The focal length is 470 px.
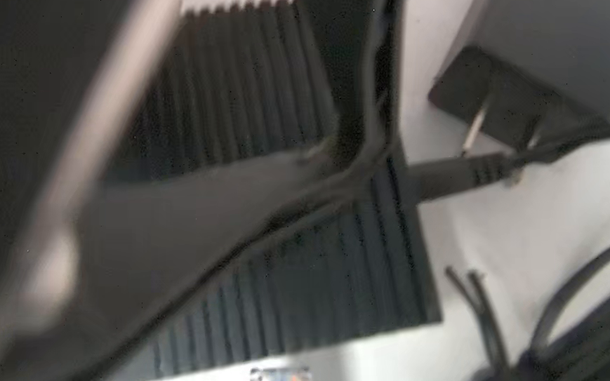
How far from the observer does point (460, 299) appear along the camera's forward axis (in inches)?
4.35

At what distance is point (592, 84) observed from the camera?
0.327 feet

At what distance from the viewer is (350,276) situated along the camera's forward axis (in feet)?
0.271

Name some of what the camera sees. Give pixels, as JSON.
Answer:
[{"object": "switch", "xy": [267, 302]}]

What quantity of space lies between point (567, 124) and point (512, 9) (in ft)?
0.082

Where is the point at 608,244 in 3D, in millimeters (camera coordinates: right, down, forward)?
(74, 13, 119)

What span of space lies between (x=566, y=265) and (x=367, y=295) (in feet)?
0.202

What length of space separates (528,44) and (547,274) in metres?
0.050

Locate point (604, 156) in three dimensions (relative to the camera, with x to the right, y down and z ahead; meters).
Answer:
(0.076, -0.008, 0.125)

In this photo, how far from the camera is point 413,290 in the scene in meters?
0.083

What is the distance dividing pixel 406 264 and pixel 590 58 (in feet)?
0.190

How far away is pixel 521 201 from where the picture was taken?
0.390ft

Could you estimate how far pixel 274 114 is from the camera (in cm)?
9.0

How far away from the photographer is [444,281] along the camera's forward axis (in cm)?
11.1

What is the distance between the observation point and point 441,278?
11.1 centimetres
